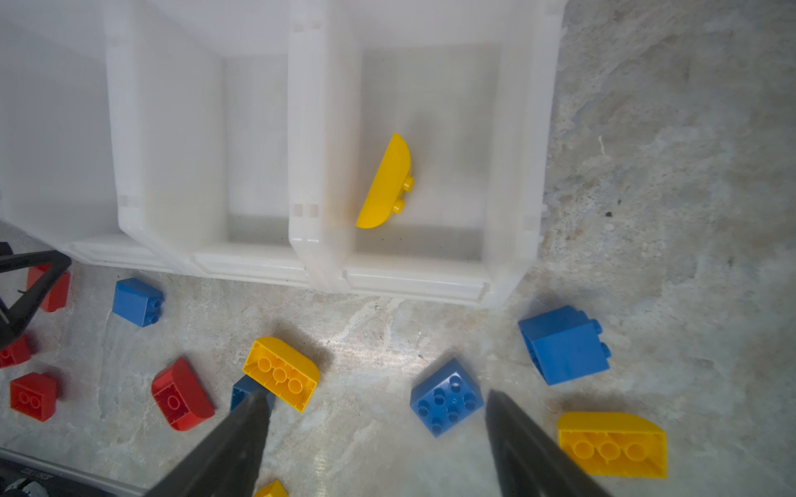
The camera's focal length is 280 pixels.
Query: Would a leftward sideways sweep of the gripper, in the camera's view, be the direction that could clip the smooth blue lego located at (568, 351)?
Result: No
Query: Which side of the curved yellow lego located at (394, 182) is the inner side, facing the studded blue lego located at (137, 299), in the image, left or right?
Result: Left
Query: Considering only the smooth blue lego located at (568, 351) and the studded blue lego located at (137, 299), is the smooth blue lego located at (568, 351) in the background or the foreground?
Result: The foreground
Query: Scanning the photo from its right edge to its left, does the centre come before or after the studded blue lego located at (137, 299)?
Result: Before
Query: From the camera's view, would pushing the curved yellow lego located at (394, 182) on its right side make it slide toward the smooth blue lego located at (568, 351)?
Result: No
